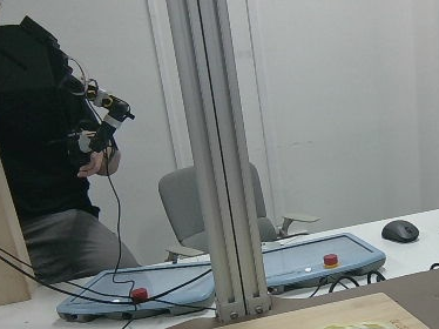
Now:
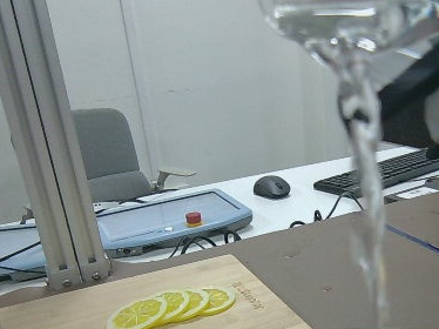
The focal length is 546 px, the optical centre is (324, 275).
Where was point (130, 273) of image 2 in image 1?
[290, 307]
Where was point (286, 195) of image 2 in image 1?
[415, 239]
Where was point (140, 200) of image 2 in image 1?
[277, 243]
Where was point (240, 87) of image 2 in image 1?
[359, 138]
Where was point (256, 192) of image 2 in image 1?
[384, 236]
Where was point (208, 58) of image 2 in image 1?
[331, 112]
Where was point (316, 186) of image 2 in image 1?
out of view
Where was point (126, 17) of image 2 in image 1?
[259, 77]
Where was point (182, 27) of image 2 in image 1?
[309, 85]
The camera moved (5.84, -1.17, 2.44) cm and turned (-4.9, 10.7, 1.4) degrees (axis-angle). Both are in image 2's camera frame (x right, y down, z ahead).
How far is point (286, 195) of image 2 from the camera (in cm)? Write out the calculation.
Match in image 1: (415, 239)
Lens distortion: small
With the camera's turn undone = (415, 239) rotated by (4.9, -10.7, -1.4) degrees = (311, 191)
Disparity in x = 311 - 286 = 25 px
Pixels from centre = 311 - 324 = -13 px
Depth = (focal length * move right - pixels from centre * move ahead) / disparity = (546 * 5.84 - (-13) * 2.44) / 25 = (3188.64 - (-31.72)) / 25 = 3220.36 / 25 = 128.8 cm
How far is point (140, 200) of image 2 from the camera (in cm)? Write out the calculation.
Match in image 1: (277, 243)
Lens distortion: small
With the camera's turn undone = (277, 243) rotated by (4.9, -10.7, -1.4) degrees = (169, 196)
Disparity in x = 169 - 140 = 29 px
Pixels from centre = 169 - 324 = -155 px
Depth = (focal length * move right - pixels from centre * move ahead) / disparity = (546 * 5.84 - (-155) * 2.44) / 29 = (3188.64 - (-378.2)) / 29 = 3566.84 / 29 = 123.0 cm
